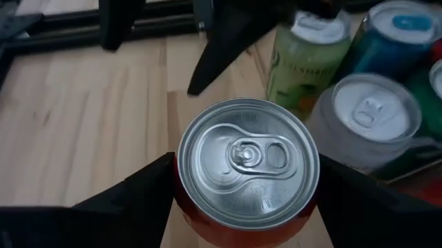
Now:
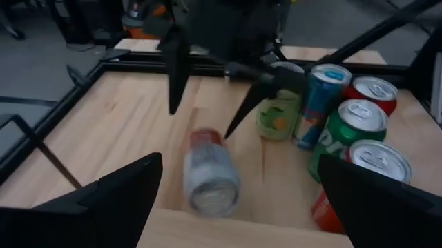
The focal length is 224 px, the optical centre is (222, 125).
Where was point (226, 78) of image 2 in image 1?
[202, 35]
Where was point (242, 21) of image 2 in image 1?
moved
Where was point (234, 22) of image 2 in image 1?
moved
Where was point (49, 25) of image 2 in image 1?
out of view
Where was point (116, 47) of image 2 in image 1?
[18, 13]
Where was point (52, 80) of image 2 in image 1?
out of view
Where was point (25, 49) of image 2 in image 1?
out of view
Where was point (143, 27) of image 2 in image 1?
moved
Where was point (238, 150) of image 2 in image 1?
hidden
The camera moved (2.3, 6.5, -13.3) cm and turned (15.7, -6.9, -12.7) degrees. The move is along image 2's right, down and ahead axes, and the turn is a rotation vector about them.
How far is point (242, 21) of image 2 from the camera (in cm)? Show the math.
Match in image 1: it moved, so can't triangulate
Estimated depth ≈ 17.3 cm
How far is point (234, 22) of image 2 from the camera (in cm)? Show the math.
Match in image 1: it moved, so can't triangulate
Estimated depth ≈ 17.3 cm
